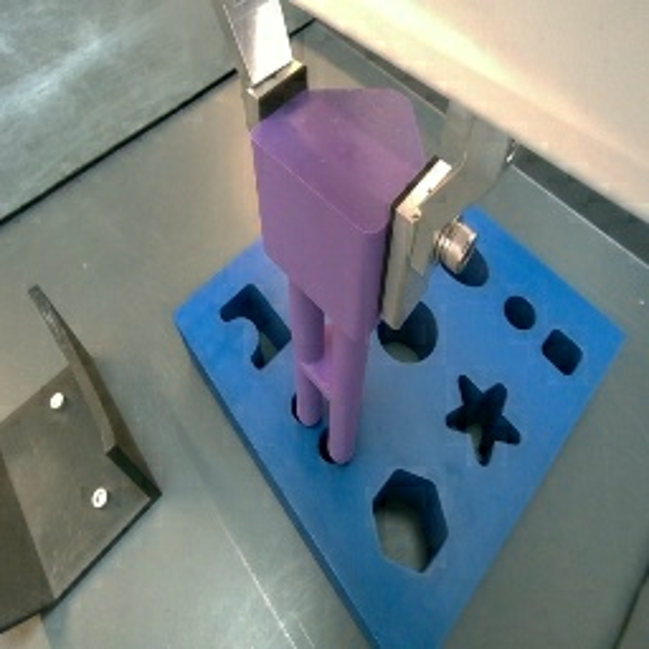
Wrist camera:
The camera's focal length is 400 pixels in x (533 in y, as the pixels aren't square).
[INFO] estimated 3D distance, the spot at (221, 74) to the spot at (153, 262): 22.7 centimetres.
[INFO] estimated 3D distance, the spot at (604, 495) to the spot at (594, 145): 28.6 centimetres.
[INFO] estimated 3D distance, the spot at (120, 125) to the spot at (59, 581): 35.3 centimetres.
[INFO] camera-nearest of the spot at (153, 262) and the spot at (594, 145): The spot at (594, 145).
